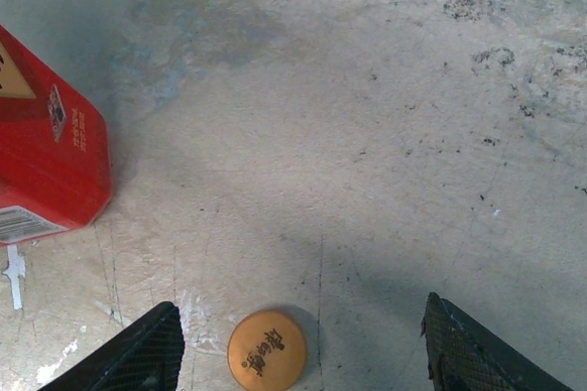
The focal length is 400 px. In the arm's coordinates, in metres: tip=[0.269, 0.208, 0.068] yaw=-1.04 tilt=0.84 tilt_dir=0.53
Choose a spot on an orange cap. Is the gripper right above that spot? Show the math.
Orange cap: pixel (266, 352)
Spot straight below the gripper: (303, 325)
Offset right in the picture ~ -0.013 m
Offset up in the picture ~ -0.010 m
Picture right, in the arm's axes = (cos(yaw), sin(yaw)) = (cos(-1.04), sin(-1.04)) = (0.506, -0.862)
Picture up, in the arm's axes = (-sin(yaw), cos(yaw)) = (0.862, 0.506)
Move = offset right * picture right + offset up * picture up = -0.013 * (0.506, -0.862) + (-0.010) * (0.862, 0.506) = (-0.015, 0.006) m
Goal = tip + move = (0.269, 0.208) + (-0.015, 0.006) = (0.254, 0.214) m
Length of the move = sqrt((-0.015)**2 + 0.006**2) = 0.016 m
Lined up (within 0.02 m)? 0.016 < 0.02, so yes
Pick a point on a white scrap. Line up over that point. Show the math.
White scrap: pixel (14, 276)
Spot straight below the gripper: (303, 325)
Offset right in the picture ~ -0.122 m
Offset up in the picture ~ 0.018 m
Picture right, in the arm's axes = (cos(yaw), sin(yaw)) = (cos(-1.04), sin(-1.04)) = (0.506, -0.862)
Picture up, in the arm's axes = (-sin(yaw), cos(yaw)) = (0.862, 0.506)
Move = offset right * picture right + offset up * picture up = -0.122 * (0.506, -0.862) + 0.018 * (0.862, 0.506) = (-0.046, 0.114) m
Goal = tip + move = (0.269, 0.208) + (-0.046, 0.114) = (0.223, 0.322) m
Length of the move = sqrt((-0.046)**2 + 0.114**2) = 0.123 m
Already lined up (within 0.02 m)? 0.123 >= 0.02, so no
